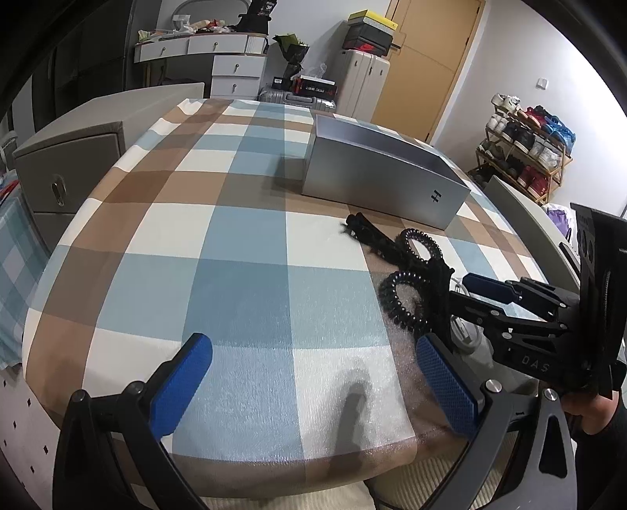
Q1. Say the depth of the surface at [286, 427]. In mm, please.
A1. 100

Q2. The surface at [286, 427] is how far from the surface at [466, 336]? In mm, please.
A2. 152

Q3. Checking: how far is the surface at [348, 470] from the surface at [268, 339]? In mm, please.
A3. 85

Q4. Okay, the surface at [466, 336] versus the surface at [348, 470]: which one's closer to the camera?
A4. surface at [348, 470]

Q5. Compute the depth of the surface at [415, 104] in camera coordinates. In mm, please.
A5. 1796

Q6. From the surface at [415, 104], how far is the surface at [220, 369]? In mm, please.
A6. 2566

